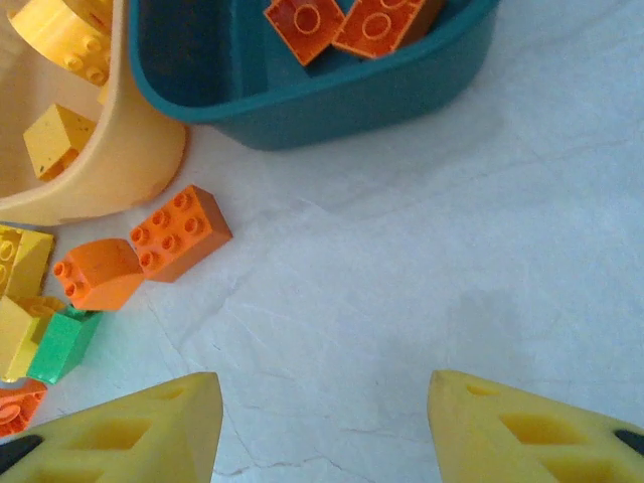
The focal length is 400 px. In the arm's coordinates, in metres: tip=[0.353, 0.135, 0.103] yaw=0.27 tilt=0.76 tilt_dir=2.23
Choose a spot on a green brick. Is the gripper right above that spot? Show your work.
Green brick: at (70, 331)
Spot straight below the gripper: (393, 365)
Error right in the image ≈ -0.168 m
Error up in the image ≈ 0.016 m
Image right, in the arm's axes = (cos(yaw), sin(yaw)) = (cos(0.27), sin(0.27)) = (0.964, 0.267)
Image up, in the arm's axes = (-sin(yaw), cos(yaw)) = (-0.267, 0.964)
Move = error right * image right + error up * image up = -0.168 * (0.964, 0.267) + 0.016 * (-0.267, 0.964) = (-0.166, -0.029) m
Goal = tip + move = (0.353, 0.135) + (-0.166, -0.029) = (0.187, 0.106) m
Distance to move = sqrt((-0.166)^2 + (-0.029)^2) = 0.169 m
Lined up (within 0.02 m)? 0.169 >= 0.02, so no
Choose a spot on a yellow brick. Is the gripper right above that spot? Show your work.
Yellow brick: at (54, 140)
Spot straight below the gripper: (393, 365)
Error right in the image ≈ -0.188 m
Error up in the image ≈ 0.128 m
Image right, in the arm's axes = (cos(yaw), sin(yaw)) = (cos(0.27), sin(0.27)) = (0.964, 0.267)
Image up, in the arm's axes = (-sin(yaw), cos(yaw)) = (-0.267, 0.964)
Move = error right * image right + error up * image up = -0.188 * (0.964, 0.267) + 0.128 * (-0.267, 0.964) = (-0.215, 0.073) m
Goal = tip + move = (0.353, 0.135) + (-0.215, 0.073) = (0.138, 0.208) m
Distance to move = sqrt((-0.215)^2 + 0.073^2) = 0.227 m
Lined up (within 0.02 m)? 0.227 >= 0.02, so no
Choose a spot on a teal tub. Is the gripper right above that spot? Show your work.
Teal tub: at (211, 64)
Spot straight below the gripper: (393, 365)
Error right in the image ≈ -0.090 m
Error up in the image ≈ 0.164 m
Image right, in the arm's axes = (cos(yaw), sin(yaw)) = (cos(0.27), sin(0.27)) = (0.964, 0.267)
Image up, in the arm's axes = (-sin(yaw), cos(yaw)) = (-0.267, 0.964)
Move = error right * image right + error up * image up = -0.090 * (0.964, 0.267) + 0.164 * (-0.267, 0.964) = (-0.131, 0.134) m
Goal = tip + move = (0.353, 0.135) + (-0.131, 0.134) = (0.222, 0.269) m
Distance to move = sqrt((-0.131)^2 + 0.134^2) = 0.187 m
Lined up (within 0.02 m)? 0.187 >= 0.02, so no
